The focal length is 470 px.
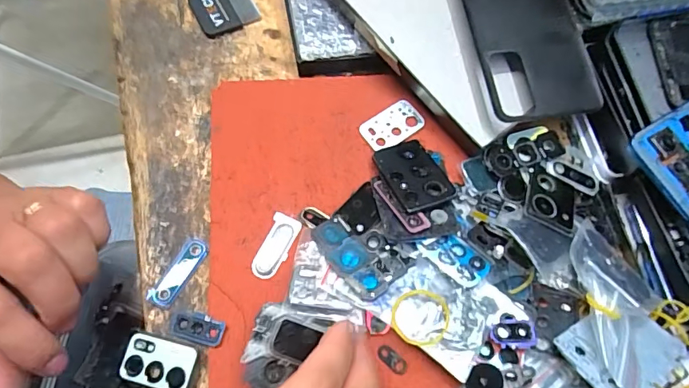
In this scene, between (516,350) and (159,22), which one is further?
(159,22)

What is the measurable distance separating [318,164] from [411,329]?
0.113 metres

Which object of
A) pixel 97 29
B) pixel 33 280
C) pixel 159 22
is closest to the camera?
pixel 33 280

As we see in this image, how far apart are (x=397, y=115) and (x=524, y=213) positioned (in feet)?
0.325

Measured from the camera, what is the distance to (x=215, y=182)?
0.907 ft

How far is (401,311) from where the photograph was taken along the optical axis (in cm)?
23.0

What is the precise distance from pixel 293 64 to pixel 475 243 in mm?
170

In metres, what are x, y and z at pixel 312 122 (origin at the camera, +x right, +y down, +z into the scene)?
(-0.020, -0.045, 0.296)

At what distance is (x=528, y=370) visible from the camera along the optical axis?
22.2cm

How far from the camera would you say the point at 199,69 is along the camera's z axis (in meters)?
0.312

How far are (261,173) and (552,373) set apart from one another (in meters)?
0.191

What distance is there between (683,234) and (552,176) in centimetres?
7.3

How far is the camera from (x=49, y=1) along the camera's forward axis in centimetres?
109.4

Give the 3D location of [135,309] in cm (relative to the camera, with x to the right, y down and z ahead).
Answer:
(-13.4, 7.4, 30.4)

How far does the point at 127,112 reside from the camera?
0.976 feet

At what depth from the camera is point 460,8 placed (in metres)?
0.304

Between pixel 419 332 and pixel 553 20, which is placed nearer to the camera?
pixel 419 332

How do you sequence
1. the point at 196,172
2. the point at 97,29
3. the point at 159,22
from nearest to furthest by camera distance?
1. the point at 196,172
2. the point at 159,22
3. the point at 97,29

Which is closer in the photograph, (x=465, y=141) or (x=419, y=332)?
(x=419, y=332)

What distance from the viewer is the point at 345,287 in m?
0.237

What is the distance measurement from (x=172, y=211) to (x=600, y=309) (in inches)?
9.23

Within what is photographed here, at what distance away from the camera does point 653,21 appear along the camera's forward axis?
288 millimetres

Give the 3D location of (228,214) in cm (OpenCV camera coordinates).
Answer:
(-6.6, 1.2, 26.9)
